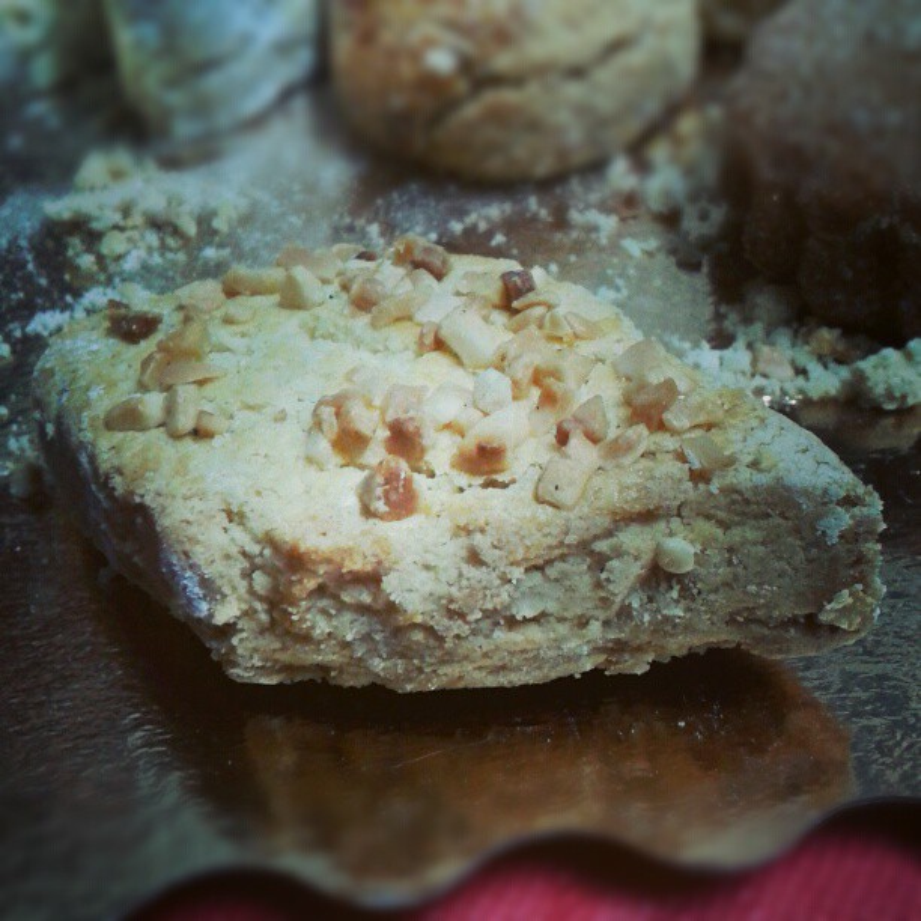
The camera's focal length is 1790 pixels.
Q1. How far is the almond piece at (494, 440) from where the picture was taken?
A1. 13.0 centimetres

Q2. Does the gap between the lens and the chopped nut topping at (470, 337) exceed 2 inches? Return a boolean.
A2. True

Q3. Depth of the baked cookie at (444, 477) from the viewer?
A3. 13.0 centimetres

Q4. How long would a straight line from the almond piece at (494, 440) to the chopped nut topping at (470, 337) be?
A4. 1.1 centimetres

